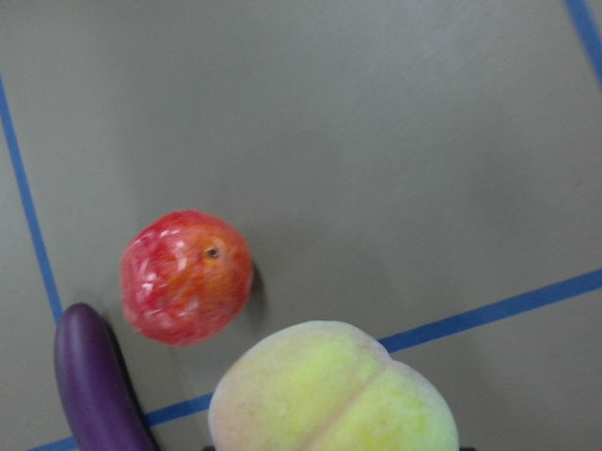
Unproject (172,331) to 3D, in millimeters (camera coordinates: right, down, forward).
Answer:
(-68, 57, 231)

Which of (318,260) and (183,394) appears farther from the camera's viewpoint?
(183,394)

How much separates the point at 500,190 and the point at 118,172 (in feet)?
0.84

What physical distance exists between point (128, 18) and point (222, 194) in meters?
0.15

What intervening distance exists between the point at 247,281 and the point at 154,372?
0.357ft

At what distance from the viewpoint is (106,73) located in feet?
1.06

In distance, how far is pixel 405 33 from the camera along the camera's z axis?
26.3 cm

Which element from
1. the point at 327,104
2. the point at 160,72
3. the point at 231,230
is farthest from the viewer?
the point at 160,72

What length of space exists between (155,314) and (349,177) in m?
0.14

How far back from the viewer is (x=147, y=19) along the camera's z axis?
315 millimetres

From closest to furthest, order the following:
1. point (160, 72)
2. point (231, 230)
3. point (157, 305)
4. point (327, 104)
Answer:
point (157, 305) → point (231, 230) → point (327, 104) → point (160, 72)

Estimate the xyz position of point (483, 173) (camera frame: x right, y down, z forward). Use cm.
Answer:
(10.4, -2.9, 24.8)

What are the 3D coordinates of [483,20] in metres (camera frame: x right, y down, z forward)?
(0.106, -0.119, 0.251)

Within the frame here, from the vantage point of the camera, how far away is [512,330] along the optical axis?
241 mm

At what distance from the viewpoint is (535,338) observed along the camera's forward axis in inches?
9.35

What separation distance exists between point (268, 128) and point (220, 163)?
0.134ft

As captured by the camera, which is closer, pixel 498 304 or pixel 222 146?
pixel 498 304

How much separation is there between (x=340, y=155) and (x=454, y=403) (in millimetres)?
160

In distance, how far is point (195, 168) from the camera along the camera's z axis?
29.9 cm

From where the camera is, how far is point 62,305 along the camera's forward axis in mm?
324

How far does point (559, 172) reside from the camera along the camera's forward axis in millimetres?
238

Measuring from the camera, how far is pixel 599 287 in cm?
23.0

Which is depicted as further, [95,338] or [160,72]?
[160,72]
